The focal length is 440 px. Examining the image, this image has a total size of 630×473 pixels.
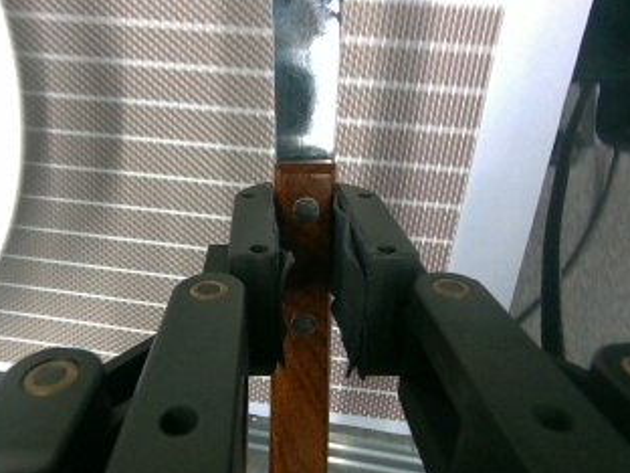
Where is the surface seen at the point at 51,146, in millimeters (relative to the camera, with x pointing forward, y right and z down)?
(156, -99, -34)

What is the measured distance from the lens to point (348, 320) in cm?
9.0

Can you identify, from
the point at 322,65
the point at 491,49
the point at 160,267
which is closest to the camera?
the point at 322,65

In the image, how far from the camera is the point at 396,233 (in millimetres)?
89

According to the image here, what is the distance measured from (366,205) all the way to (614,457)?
6.2cm

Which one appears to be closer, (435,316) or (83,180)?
(435,316)

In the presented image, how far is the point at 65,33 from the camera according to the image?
0.145 meters

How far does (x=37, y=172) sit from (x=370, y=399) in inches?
6.48

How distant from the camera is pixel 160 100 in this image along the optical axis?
151 mm

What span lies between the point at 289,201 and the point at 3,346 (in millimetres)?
168

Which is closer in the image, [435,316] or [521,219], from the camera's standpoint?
[435,316]

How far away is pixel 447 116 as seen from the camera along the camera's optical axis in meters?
0.152

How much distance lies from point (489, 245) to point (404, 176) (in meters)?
0.040

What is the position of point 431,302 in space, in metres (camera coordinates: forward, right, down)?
(0.073, 0.019, 0.011)

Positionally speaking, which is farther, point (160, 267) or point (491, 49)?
point (160, 267)

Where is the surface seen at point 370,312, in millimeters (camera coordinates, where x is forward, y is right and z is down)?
(82, 10, 14)

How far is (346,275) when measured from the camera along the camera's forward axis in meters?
0.091

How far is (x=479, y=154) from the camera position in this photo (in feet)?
0.509

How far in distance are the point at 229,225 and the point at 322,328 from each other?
7.4 cm

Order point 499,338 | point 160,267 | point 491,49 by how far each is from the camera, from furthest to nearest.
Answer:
point 160,267 → point 491,49 → point 499,338

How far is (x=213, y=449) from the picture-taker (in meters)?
0.045

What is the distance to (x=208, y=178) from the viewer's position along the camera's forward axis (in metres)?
0.159

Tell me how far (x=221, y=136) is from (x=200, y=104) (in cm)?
1.3
